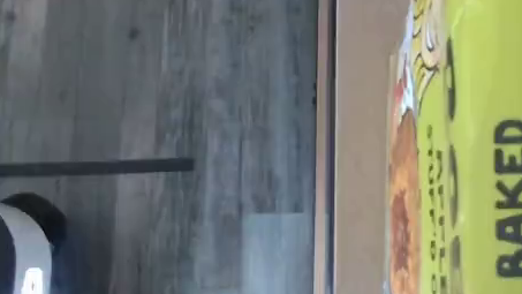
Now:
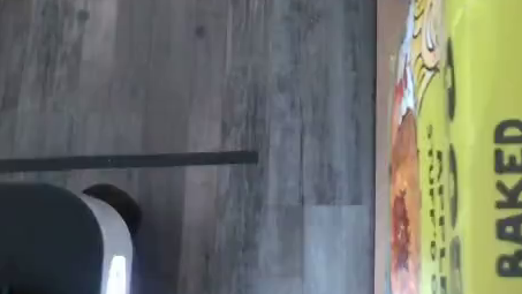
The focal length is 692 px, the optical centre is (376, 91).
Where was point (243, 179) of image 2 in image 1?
[178, 187]
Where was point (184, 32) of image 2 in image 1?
[118, 35]
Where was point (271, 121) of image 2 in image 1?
[208, 127]
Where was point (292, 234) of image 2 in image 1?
[229, 244]
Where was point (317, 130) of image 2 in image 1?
[256, 136]
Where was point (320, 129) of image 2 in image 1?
[260, 135]
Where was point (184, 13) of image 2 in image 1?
[118, 15]
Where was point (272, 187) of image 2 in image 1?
[209, 195]
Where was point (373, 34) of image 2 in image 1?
[316, 37]
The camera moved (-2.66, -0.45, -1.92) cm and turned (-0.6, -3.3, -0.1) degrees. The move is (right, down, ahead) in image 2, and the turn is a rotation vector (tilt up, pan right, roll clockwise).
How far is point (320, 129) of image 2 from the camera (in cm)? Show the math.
In image 1: (260, 135)
Lens distortion: small
With the camera's turn undone = (260, 135) rotated by (0.6, 3.3, 0.1) degrees = (301, 127)
Shift in x = 301 - 320 = -19 px
Pixels from centre = 301 - 376 = -75 px
Depth = (focal length × move right - pixels from centre × move ahead) / shift = (692 × (-2.66) - (-75) × (-1.92)) / (-19) = (-1840.72 - 144) / (-19) = -1984.72 / (-19) = 104.5 cm
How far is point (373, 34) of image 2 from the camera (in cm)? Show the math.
In image 1: (316, 37)
Lens distortion: small
With the camera's turn undone = (316, 37) rotated by (0.6, 3.3, 0.1) degrees = (356, 30)
Shift in x = 356 - 373 = -17 px
Pixels from centre = 356 - 376 = -20 px
Depth = (focal length × move right - pixels from centre × move ahead) / shift = (692 × (-2.66) - (-20) × (-1.92)) / (-17) = (-1840.72 - 38.4) / (-17) = -1879.12 / (-17) = 110.5 cm
